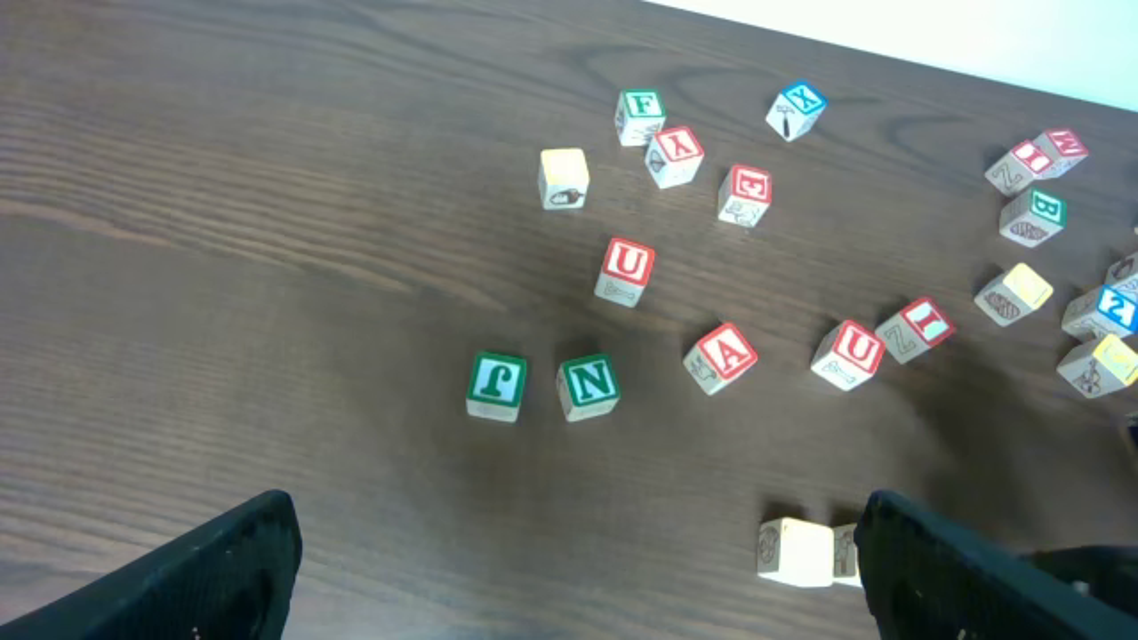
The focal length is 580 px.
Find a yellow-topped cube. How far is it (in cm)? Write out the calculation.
Pixel: (562, 175)
Edges: (564, 150), (564, 208)
Size in the image = 208 − 150 = 58 px
Real size ≈ 4.1 cm
Distance from the camera = focal length × real size ÷ size in the image = 580 × 4.1 ÷ 58 = 41.0 cm
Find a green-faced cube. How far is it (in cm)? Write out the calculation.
Pixel: (495, 390)
Edges: (490, 419), (502, 356)
Size in the image = √((502 − 490)² + (419 − 356)²) = 64 px
Real size ≈ 3.8 cm
Distance from the camera = focal length × real size ÷ size in the image = 580 × 3.8 ÷ 64 = 34.4 cm
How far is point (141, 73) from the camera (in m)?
0.427
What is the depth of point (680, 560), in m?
0.328
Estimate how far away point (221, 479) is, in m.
0.314
